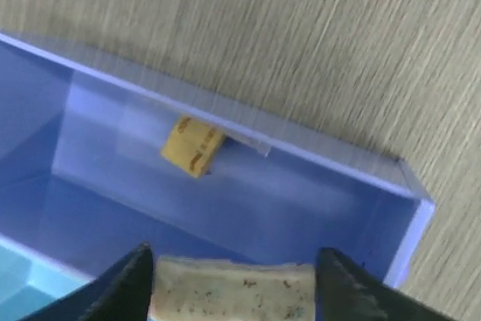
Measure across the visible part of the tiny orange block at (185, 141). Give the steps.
Actual span ~ 2.2 cm
Endpoints: (169, 133), (212, 156)
Apparent span = sqrt((212 - 169)**2 + (156 - 133)**2) = 49 px
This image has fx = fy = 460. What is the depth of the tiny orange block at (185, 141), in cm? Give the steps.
Distance from the camera = focal length * actual span / apparent span = 460 * 2.2 / 49 = 20.7 cm
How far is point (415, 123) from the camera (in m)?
0.196
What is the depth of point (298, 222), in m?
0.218
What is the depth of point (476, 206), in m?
0.199
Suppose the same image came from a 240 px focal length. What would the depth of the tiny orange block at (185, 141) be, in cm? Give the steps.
Distance from the camera = focal length * actual span / apparent span = 240 * 2.2 / 49 = 10.8 cm
